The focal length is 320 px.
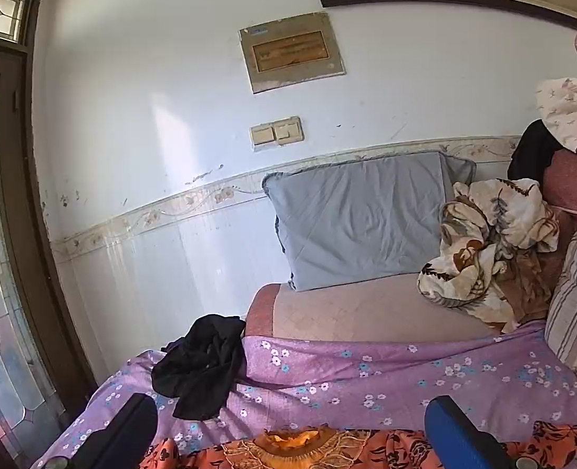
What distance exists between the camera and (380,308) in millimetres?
808

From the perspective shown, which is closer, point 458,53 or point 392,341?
point 392,341

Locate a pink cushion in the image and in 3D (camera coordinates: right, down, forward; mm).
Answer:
(362,316), at (192, 208, 805)

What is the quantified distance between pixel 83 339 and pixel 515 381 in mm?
1562

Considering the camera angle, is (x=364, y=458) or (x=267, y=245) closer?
(x=364, y=458)

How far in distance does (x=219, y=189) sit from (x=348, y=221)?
17.97 inches

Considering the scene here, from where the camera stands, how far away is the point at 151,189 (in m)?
1.14

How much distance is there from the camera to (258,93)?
106.5 cm

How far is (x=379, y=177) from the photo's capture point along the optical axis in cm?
94.3

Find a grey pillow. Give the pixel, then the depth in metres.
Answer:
[362, 218], 0.936 metres

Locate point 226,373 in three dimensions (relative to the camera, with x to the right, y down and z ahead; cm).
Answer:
(-16.7, 36.4, 79.1)

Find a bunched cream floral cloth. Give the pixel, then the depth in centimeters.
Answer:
[488, 250], 75.7 centimeters

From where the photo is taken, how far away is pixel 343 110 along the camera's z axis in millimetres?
1036

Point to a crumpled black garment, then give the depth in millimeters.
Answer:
(202,368), 804 millimeters

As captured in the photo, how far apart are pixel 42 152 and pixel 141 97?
554mm

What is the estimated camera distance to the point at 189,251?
3.719 feet

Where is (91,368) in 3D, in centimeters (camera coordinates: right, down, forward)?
(-89.0, 55.4, 115.8)

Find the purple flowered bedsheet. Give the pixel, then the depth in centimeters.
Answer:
(388, 371), 70.0 centimeters

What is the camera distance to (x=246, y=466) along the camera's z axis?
1.559ft

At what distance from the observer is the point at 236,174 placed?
1094 mm

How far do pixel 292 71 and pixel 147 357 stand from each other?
1131 mm

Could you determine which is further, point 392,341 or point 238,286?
point 238,286
